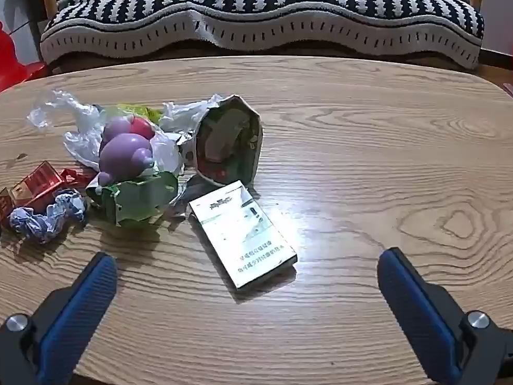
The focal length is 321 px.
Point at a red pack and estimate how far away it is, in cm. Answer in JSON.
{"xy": [30, 186], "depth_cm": 31.4}
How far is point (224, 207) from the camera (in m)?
0.297
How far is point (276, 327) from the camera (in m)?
0.223
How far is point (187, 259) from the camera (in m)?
0.272
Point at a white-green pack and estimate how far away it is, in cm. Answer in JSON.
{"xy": [243, 233], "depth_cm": 27.4}
